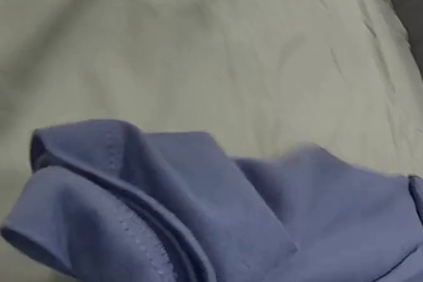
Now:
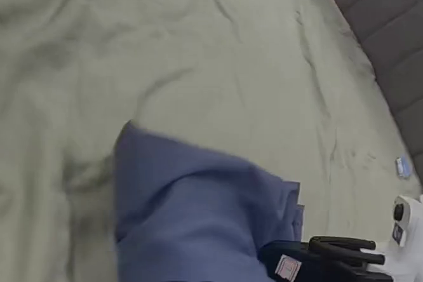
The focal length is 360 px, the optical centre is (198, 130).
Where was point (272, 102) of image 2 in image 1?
[357, 73]
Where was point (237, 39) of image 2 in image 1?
[323, 3]
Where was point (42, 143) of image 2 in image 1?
[214, 127]
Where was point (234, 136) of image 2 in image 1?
[342, 110]
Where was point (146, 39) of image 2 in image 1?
out of view
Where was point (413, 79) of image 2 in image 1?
out of view
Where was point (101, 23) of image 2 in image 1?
out of view
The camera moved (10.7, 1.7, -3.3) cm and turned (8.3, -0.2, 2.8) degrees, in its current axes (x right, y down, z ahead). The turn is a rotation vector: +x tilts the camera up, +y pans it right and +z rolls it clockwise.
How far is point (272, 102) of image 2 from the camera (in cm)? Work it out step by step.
Match in image 1: (357, 73)
Lens distortion: too large to triangulate
Depth: about 47.3 cm
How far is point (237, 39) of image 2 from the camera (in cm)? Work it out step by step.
Match in image 1: (323, 3)
Lens distortion: too large to triangulate
Depth: about 49.6 cm
